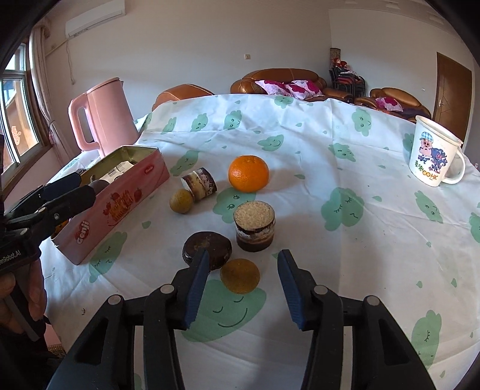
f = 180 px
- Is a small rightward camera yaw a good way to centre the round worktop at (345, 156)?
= yes
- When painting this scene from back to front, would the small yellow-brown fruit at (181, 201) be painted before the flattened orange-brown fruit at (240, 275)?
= yes
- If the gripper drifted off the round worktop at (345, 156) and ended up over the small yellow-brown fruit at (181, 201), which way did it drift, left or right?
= left
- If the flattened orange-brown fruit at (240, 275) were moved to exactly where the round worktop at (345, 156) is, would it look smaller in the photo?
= yes
